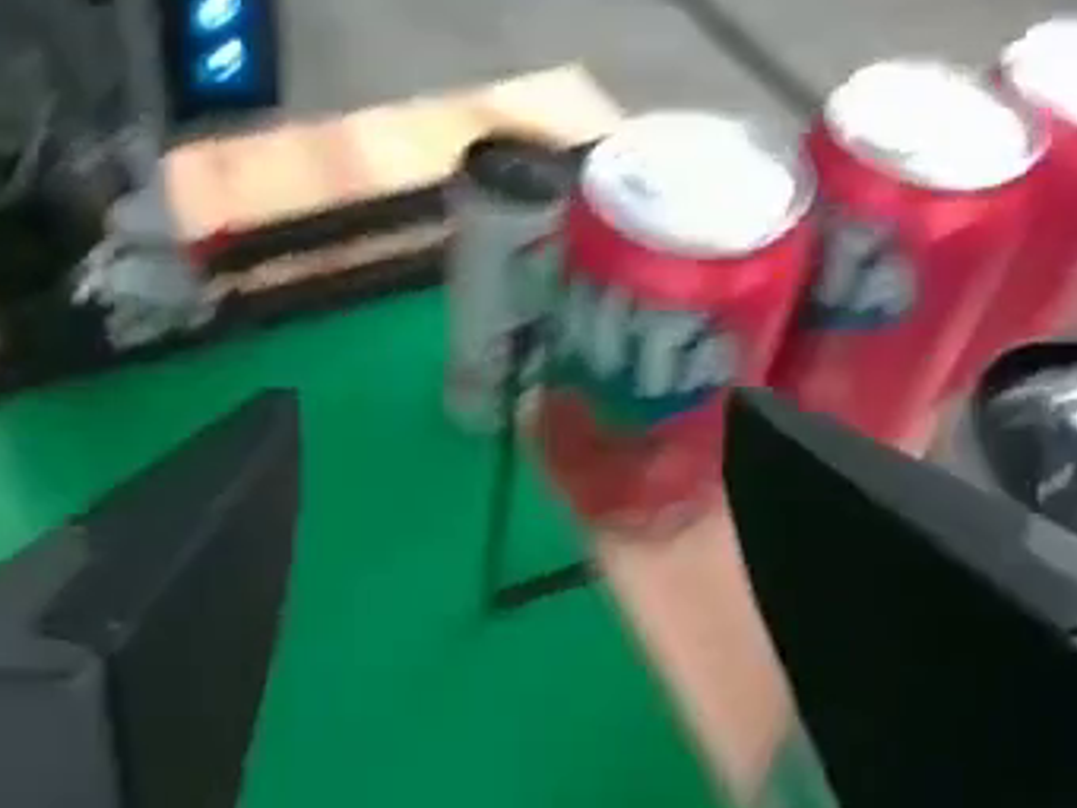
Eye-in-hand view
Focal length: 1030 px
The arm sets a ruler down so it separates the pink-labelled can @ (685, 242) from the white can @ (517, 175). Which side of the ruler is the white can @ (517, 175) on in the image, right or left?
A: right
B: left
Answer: B
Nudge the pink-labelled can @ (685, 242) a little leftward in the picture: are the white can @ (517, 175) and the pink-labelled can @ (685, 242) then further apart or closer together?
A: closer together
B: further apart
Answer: A
